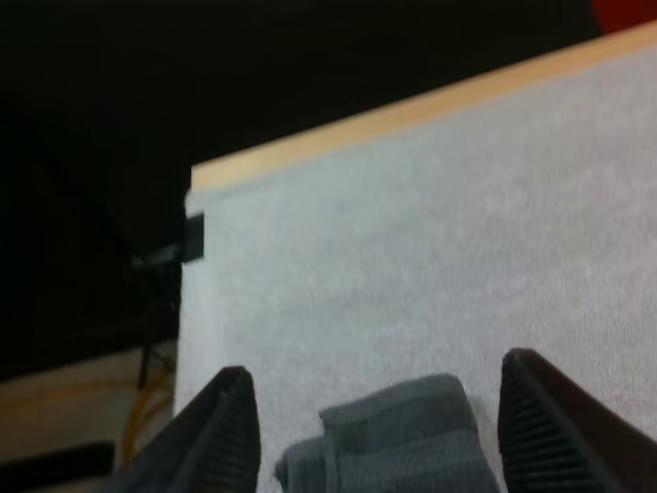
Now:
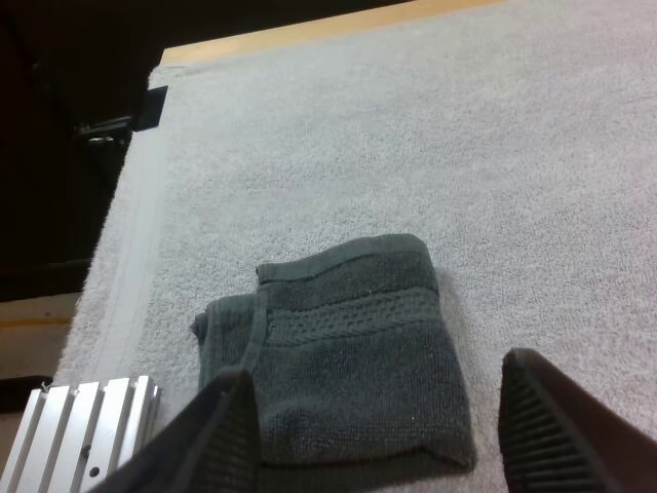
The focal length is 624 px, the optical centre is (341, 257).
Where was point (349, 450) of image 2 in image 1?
out of view
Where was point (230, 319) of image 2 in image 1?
[306, 468]
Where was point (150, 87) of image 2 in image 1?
[188, 216]
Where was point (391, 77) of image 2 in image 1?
[403, 191]
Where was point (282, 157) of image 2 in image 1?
[320, 285]
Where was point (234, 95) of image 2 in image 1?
[265, 219]
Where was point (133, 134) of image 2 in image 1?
[183, 266]
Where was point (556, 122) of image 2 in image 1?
[555, 235]
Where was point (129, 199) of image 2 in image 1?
[194, 339]
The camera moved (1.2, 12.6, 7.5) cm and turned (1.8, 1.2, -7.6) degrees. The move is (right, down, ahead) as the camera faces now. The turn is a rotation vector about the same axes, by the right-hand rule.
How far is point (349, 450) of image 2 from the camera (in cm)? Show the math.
Same point in image 1: out of view, so can't triangulate
Depth ~ 31.4 cm
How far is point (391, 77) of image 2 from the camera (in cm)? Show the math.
Same point in image 1: (403, 191)
Lens distortion: small
With the camera's turn undone = (403, 191) rotated by (-1.8, -1.2, 7.6) degrees = (397, 219)
Disparity in y = 219 - 77 = 142 px
Pixels from centre = 219 - 257 = -38 px
Depth = (focal length * move down - pixels from centre * move ahead) / disparity = (624 * 12.6 - (-38) * 7.5) / 142 = (7862.4 - (-285)) / 142 = 8147.4 / 142 = 57.4 cm
